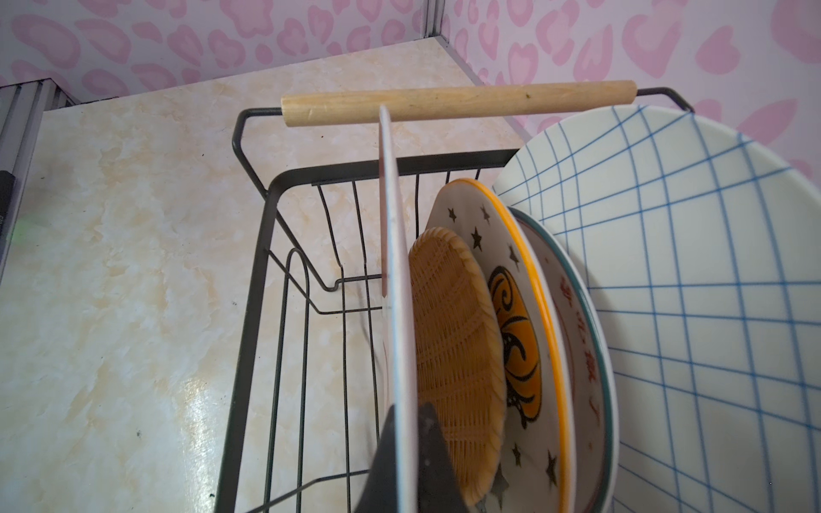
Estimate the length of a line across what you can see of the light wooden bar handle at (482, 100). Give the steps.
Physical size ≈ 24.6 cm
Edge pixels: (282, 110), (635, 94)
Apparent size = √((635 - 282)² + (110 - 94)²) = 353 px
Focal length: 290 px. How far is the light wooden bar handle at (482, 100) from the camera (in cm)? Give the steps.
Depth = focal length × physical size / apparent size = 290 × 24.6 / 353 = 20.2 cm
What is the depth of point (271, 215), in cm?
20.1
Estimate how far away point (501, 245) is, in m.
0.149
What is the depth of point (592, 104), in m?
0.207
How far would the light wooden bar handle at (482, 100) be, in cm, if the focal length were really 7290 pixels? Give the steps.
Depth = focal length × physical size / apparent size = 7290 × 24.6 / 353 = 508.0 cm
